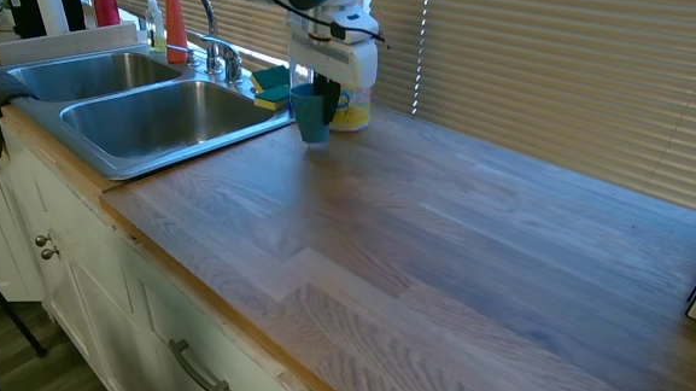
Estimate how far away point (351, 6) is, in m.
0.715
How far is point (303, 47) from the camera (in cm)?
81.4
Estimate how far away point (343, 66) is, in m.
0.752
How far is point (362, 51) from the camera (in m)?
0.709
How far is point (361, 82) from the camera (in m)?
0.732
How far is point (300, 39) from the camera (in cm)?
81.4
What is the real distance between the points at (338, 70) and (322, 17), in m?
0.089
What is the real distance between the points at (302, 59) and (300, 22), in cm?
6.4
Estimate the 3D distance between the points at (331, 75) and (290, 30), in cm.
11.8
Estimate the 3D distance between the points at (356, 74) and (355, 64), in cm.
1.6
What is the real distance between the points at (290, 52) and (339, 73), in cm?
13.3
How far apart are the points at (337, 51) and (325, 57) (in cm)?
3.2
